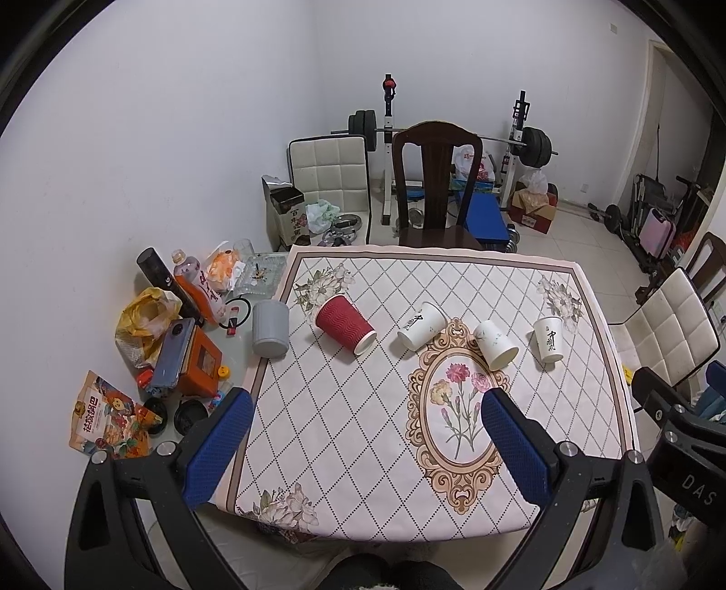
### If the red ribbed cup at pixel (336, 318) stays put, which way does the plain white cup at pixel (497, 349) go to reach it, right or left?
left

### Imagine someone sliding the plain white cup at pixel (497, 349) over to the grey container at pixel (271, 316). Right or left, in the image?
left

